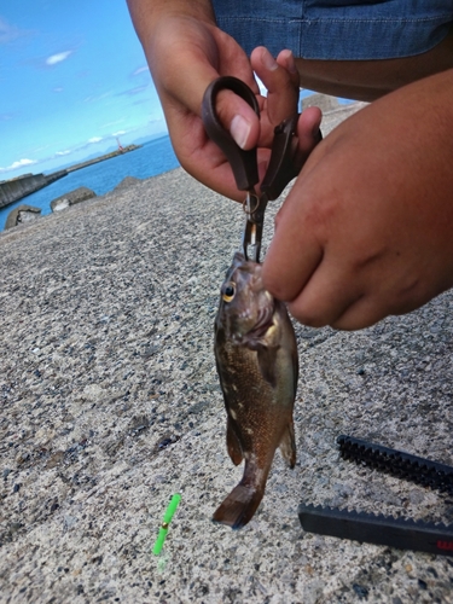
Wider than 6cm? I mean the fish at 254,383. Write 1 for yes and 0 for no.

0

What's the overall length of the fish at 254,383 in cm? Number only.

16.3

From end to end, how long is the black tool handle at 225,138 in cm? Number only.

7.1

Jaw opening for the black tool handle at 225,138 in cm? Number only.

3.3

